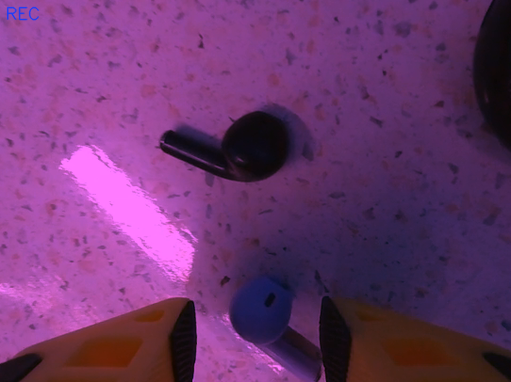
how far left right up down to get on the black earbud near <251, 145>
Left: 2 millimetres and up: 42 millimetres.
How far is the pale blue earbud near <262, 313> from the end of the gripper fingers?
About 3 millimetres.
